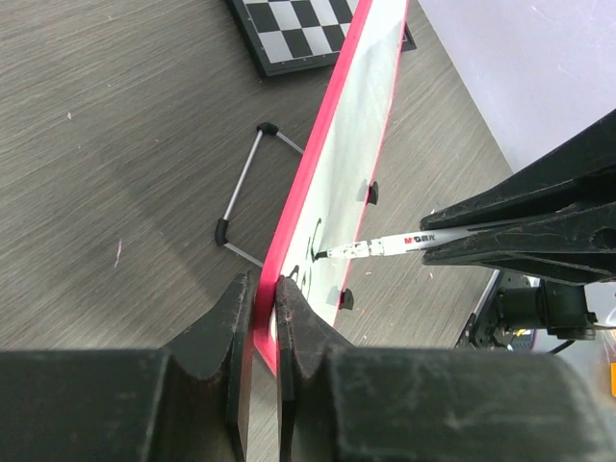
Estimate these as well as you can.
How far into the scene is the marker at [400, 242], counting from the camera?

21.5 centimetres from the camera.

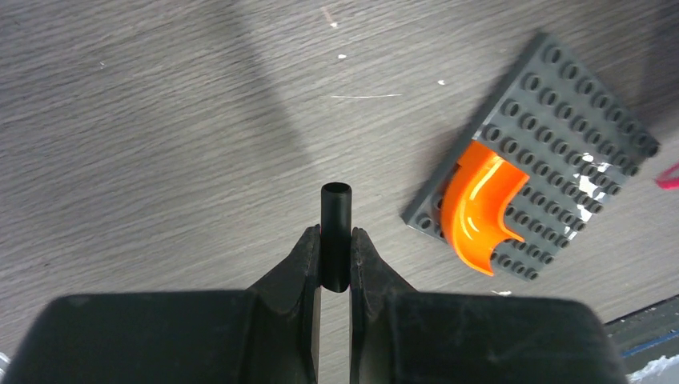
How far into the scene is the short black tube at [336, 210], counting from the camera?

11.9 centimetres from the camera.

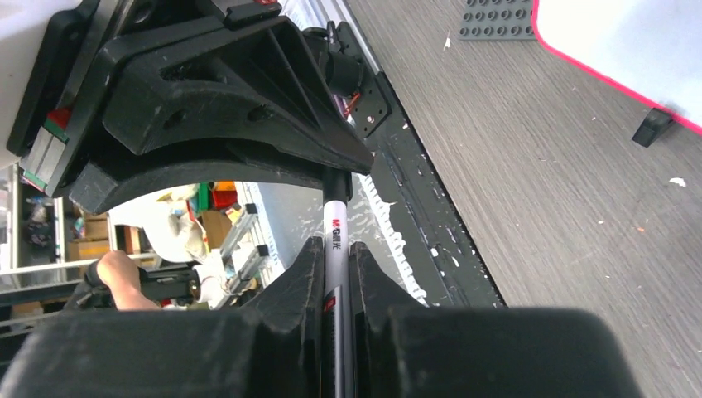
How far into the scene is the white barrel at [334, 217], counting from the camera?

15.1 centimetres from the camera.

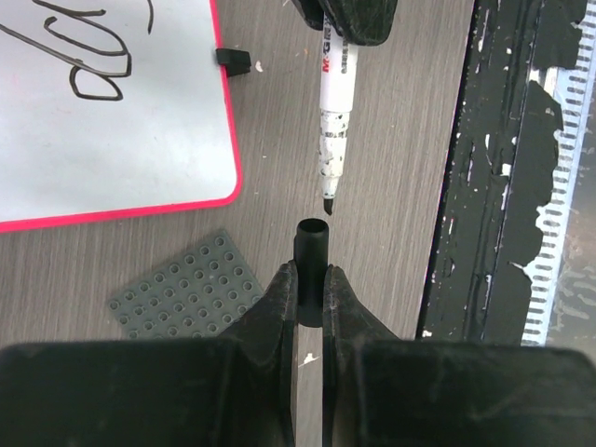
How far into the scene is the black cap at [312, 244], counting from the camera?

13.1 centimetres from the camera.

